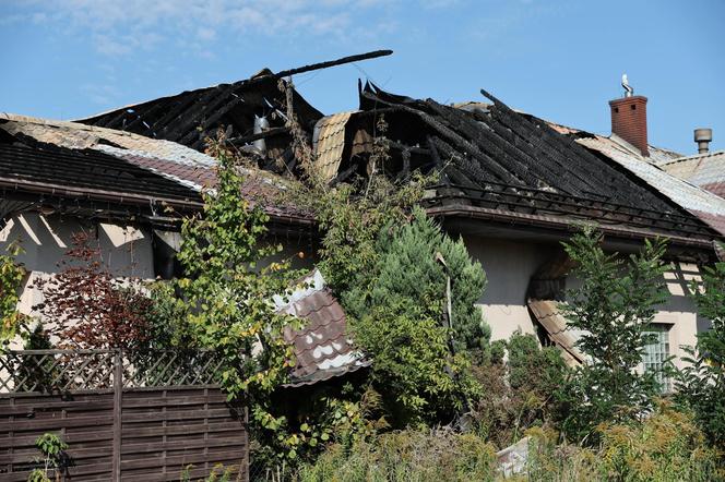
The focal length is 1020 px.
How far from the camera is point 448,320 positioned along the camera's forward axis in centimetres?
1248

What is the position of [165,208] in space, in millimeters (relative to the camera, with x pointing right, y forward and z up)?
(-2227, 11508, 364)

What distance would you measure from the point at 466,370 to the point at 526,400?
0.80m

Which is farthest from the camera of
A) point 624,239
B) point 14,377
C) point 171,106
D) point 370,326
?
point 171,106

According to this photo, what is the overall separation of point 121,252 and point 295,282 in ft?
6.84

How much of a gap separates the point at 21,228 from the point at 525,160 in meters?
8.51

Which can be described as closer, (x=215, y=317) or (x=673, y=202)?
(x=215, y=317)

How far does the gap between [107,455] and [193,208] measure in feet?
12.3

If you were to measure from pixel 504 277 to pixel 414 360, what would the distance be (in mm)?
3762

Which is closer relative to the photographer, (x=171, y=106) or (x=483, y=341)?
(x=483, y=341)

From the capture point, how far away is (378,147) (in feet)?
47.8

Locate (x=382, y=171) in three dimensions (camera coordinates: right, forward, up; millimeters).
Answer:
(330, 16625, 1132)

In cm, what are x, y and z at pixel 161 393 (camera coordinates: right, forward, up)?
(-191, 966, -144)

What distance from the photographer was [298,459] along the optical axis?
1068 cm

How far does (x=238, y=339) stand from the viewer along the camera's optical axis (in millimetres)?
10180

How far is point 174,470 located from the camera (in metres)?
9.64

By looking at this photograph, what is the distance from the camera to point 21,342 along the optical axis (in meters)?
10.9

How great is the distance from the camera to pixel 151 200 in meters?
11.6

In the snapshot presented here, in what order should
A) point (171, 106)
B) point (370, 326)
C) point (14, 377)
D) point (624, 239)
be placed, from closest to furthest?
point (14, 377), point (370, 326), point (624, 239), point (171, 106)

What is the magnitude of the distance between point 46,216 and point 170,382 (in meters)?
2.78

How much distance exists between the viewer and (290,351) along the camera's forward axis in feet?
33.9

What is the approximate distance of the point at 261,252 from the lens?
10633mm

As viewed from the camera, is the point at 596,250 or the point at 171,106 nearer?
the point at 596,250
